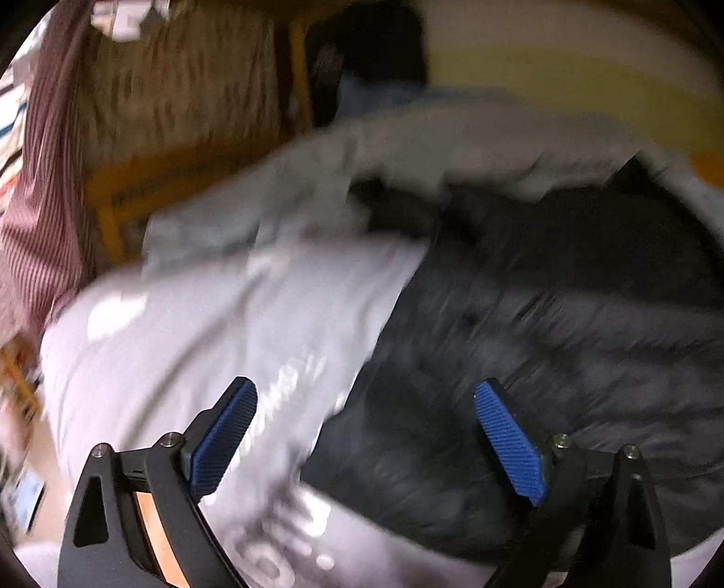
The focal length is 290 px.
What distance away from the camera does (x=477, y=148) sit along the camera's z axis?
503 mm

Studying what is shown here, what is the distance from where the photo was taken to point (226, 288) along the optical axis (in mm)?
315

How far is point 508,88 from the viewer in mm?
712

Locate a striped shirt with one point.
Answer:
(36, 213)

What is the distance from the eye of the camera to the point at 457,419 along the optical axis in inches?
5.04

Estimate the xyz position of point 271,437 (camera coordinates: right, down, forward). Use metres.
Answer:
(-0.052, 0.081, 0.142)

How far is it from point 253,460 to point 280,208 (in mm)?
462

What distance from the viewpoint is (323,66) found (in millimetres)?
881

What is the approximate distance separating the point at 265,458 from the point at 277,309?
0.524 ft

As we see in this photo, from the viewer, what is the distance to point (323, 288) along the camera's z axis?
11.79 inches

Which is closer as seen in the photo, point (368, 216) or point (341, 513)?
point (341, 513)

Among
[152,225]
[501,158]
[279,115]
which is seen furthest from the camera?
[279,115]

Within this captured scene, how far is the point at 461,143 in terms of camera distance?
52.4 cm

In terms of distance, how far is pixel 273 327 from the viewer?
0.788ft

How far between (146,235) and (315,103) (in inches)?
36.37

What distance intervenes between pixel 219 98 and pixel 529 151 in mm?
921

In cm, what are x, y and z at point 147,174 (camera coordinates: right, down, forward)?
(-58.3, -32.9, 56.2)

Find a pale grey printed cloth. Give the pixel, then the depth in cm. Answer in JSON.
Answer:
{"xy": [217, 325], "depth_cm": 24.2}

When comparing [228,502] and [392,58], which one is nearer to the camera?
[228,502]
